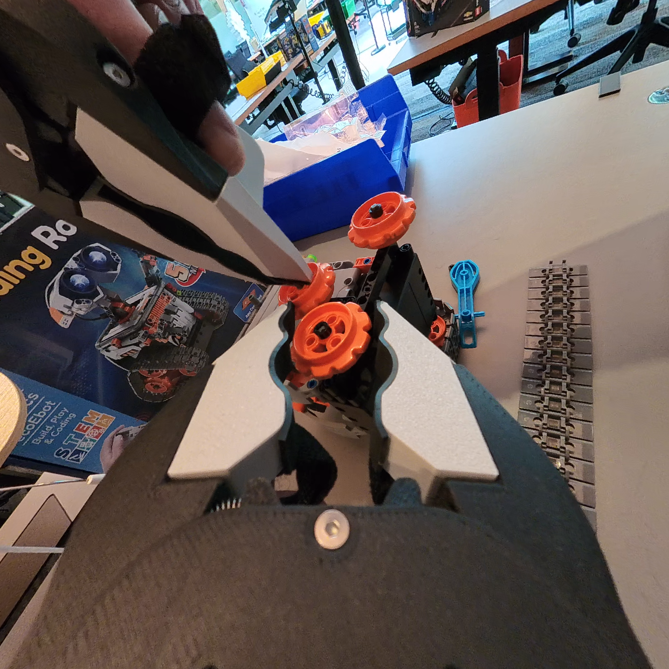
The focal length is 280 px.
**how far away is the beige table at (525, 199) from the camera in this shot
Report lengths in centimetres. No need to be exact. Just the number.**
30

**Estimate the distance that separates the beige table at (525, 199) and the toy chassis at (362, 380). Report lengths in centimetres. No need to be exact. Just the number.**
30

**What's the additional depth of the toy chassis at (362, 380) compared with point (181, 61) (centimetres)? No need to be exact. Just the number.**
5

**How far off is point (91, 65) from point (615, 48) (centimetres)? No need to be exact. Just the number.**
253

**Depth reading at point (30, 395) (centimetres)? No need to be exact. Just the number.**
24

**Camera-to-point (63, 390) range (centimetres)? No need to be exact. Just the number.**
26

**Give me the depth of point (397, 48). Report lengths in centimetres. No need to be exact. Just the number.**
350

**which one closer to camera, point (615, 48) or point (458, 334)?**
point (458, 334)

